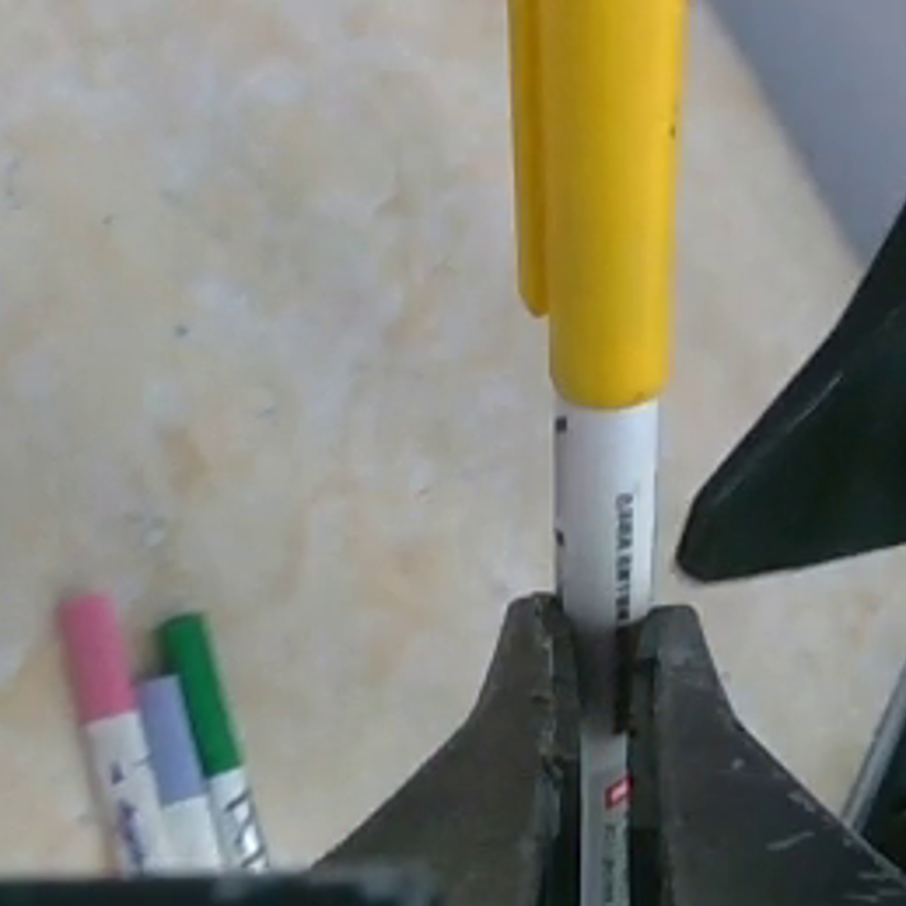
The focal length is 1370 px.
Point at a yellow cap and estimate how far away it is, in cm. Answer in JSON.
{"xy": [596, 8], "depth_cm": 10.1}
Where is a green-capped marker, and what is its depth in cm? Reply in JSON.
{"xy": [183, 638], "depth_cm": 34.7}
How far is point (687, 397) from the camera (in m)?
0.569
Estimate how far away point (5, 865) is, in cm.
30.5
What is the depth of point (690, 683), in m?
0.116
